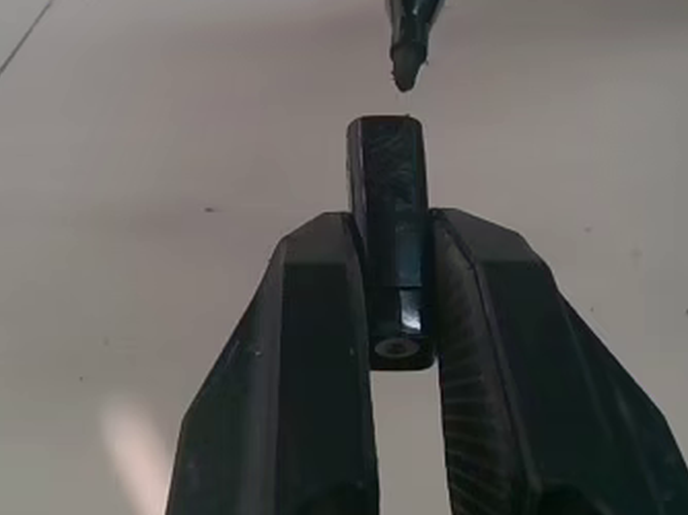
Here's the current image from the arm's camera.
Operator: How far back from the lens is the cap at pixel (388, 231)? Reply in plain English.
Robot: Somewhere near 9.6 cm.
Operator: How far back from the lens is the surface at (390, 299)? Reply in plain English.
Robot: Somewhere near 9.3 cm.
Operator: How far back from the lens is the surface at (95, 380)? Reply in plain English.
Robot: Somewhere near 21.7 cm.
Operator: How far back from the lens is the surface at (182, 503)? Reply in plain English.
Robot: Somewhere near 6.4 cm.
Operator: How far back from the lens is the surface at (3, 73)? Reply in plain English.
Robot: Somewhere near 32.9 cm.
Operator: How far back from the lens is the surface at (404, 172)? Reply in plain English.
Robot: Somewhere near 9.9 cm.
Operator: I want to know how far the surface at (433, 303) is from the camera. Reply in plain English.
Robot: Close to 9.3 cm.
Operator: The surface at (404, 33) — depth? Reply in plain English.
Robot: The surface at (404, 33) sits about 13.1 cm away.
